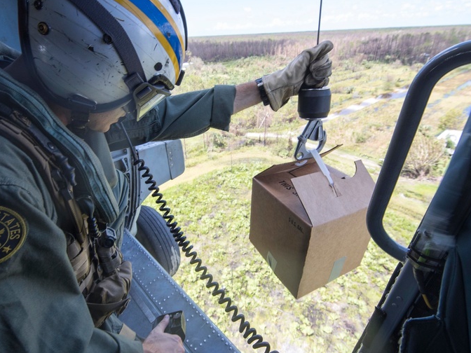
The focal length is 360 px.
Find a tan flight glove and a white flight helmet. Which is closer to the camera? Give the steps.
Tan flight glove: pixel (298, 74), depth ≈ 72.3 cm
White flight helmet: pixel (99, 28), depth ≈ 51.1 cm
Compare the depths: 51.1 < 72.3
Closer to the camera: white flight helmet
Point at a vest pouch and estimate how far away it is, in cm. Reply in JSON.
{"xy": [110, 294], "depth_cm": 59.7}
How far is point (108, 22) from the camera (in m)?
0.511
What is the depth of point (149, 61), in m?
0.559
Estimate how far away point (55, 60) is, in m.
0.520
